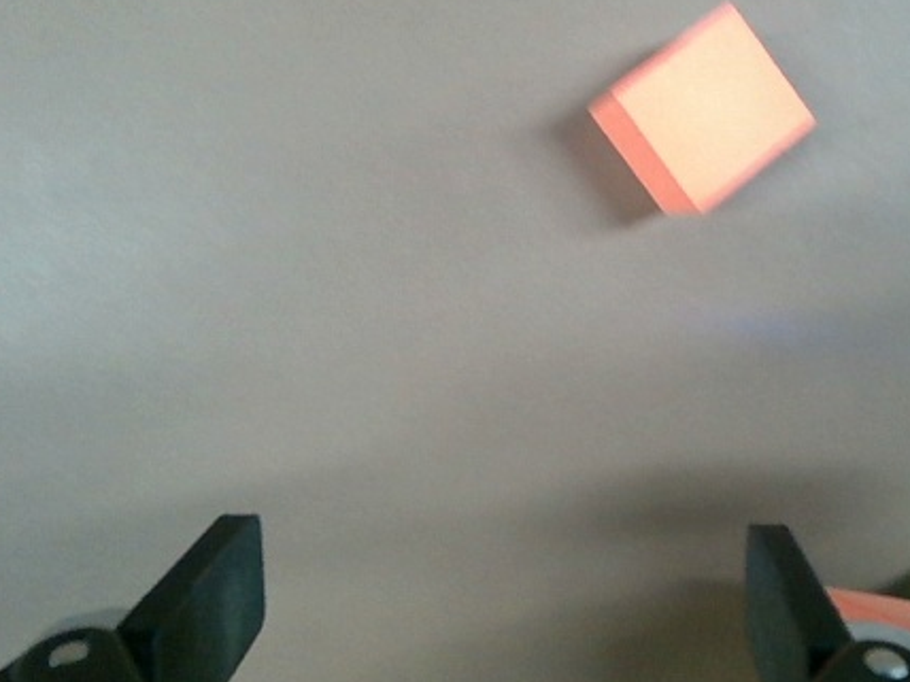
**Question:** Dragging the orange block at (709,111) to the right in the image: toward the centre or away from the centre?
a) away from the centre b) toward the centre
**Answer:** a) away from the centre

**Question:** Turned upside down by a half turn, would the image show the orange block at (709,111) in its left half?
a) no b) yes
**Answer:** b) yes

